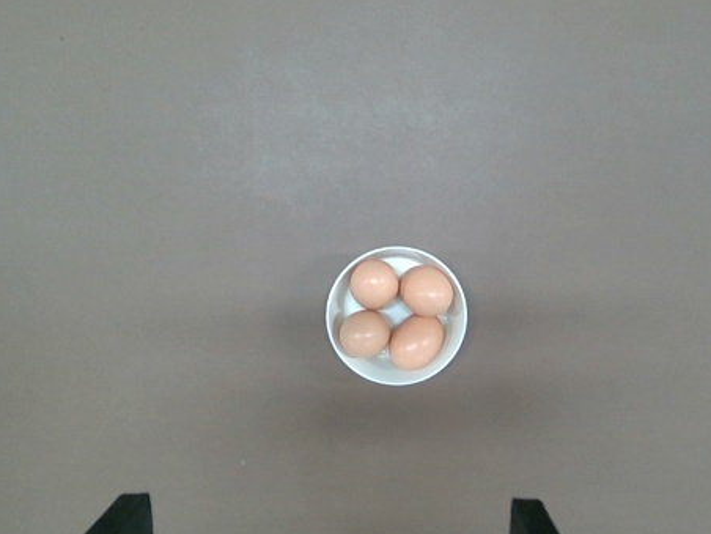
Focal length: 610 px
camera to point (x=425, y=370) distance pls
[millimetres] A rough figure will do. 524 mm
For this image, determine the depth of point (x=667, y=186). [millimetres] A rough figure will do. 539 mm
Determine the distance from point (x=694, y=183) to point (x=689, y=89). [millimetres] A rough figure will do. 83 mm
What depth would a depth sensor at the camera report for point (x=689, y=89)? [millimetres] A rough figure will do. 529 mm
